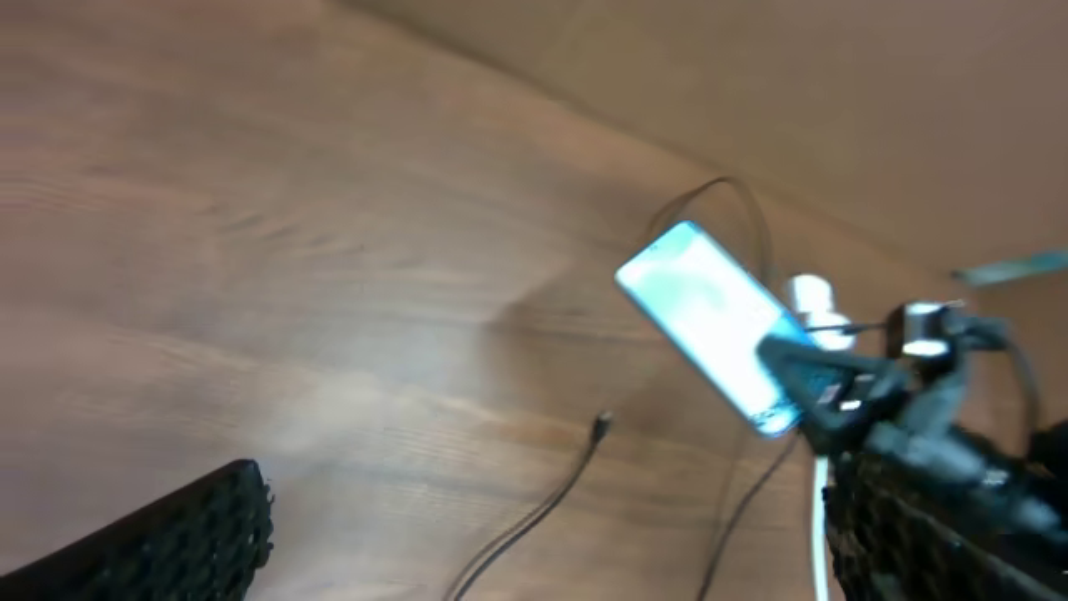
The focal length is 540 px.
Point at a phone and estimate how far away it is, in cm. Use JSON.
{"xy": [698, 294], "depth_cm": 38.7}
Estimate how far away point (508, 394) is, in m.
0.532
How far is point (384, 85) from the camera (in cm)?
55.2
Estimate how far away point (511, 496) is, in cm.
51.1
